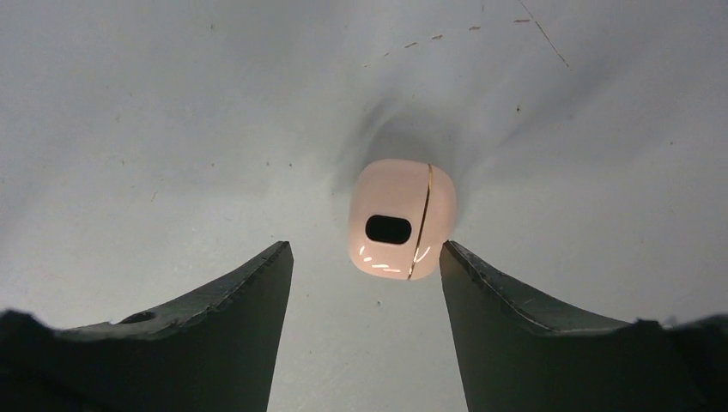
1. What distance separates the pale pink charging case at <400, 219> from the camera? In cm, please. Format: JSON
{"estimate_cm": 15.0}
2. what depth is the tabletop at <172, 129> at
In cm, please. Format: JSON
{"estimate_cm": 15.9}
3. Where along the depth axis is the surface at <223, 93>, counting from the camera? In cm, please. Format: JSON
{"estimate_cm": 15.5}
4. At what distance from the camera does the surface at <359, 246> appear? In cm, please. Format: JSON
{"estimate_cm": 15.6}
